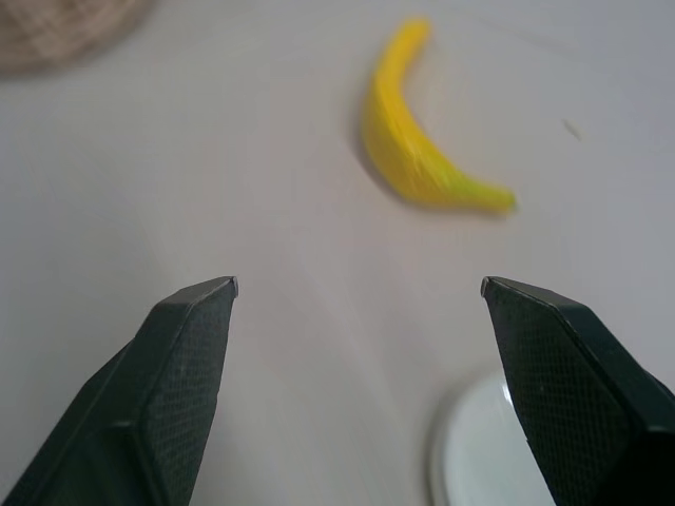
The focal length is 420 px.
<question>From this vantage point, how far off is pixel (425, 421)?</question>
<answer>189mm</answer>
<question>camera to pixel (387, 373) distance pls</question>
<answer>197mm</answer>
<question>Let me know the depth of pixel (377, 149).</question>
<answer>235mm</answer>
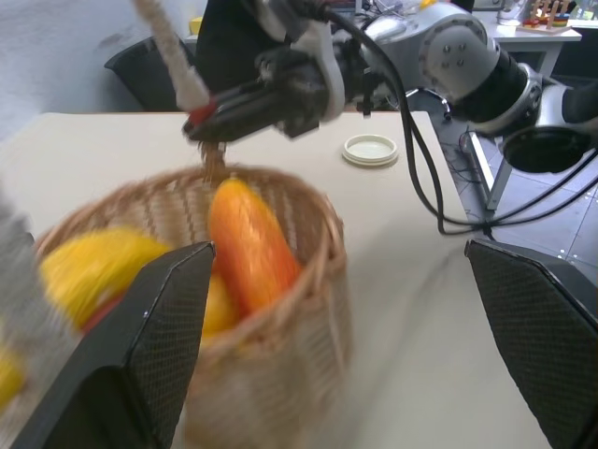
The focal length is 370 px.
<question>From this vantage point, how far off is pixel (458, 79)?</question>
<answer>294mm</answer>
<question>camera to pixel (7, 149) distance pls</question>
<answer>681mm</answer>
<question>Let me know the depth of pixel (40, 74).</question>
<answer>783mm</answer>
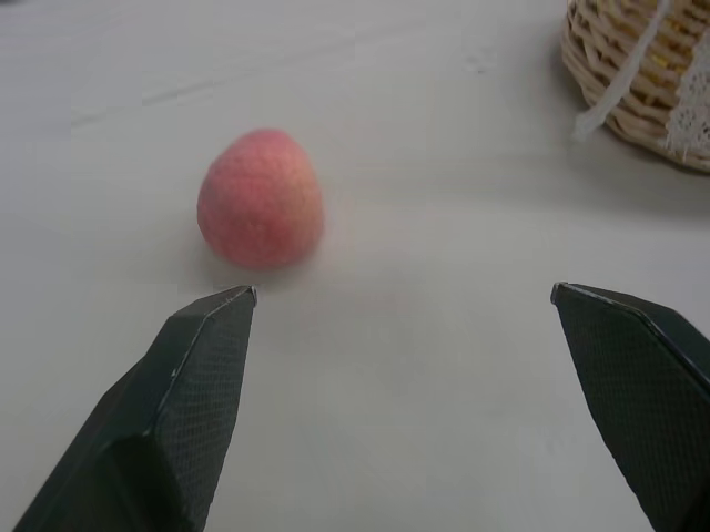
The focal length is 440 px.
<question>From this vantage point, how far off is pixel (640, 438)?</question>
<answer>72mm</answer>
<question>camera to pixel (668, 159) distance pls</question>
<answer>262mm</answer>
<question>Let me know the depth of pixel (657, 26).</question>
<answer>224mm</answer>
